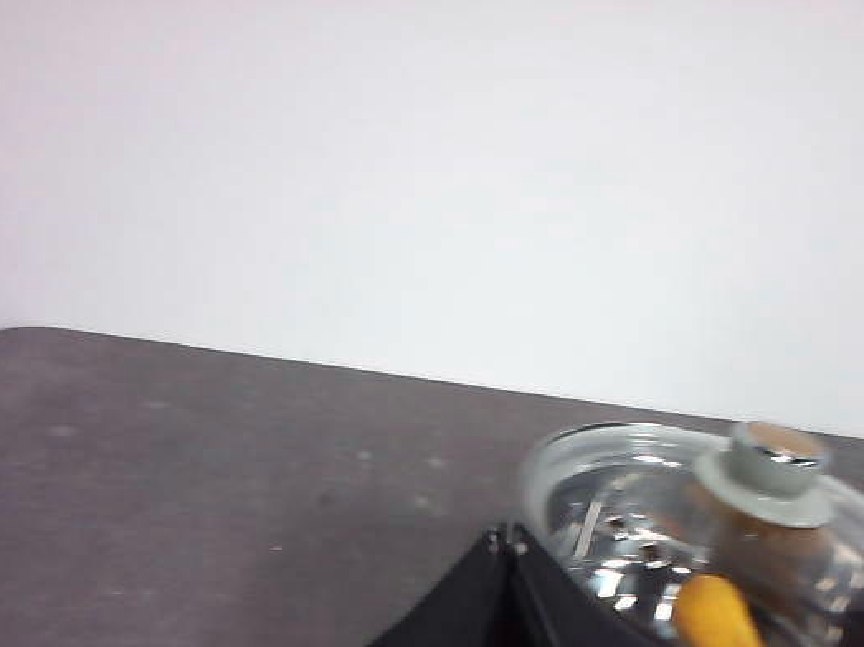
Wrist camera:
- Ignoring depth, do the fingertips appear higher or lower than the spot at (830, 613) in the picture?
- higher
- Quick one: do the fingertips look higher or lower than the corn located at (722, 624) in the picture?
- higher
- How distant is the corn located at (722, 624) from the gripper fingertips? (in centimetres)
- 30.9 cm
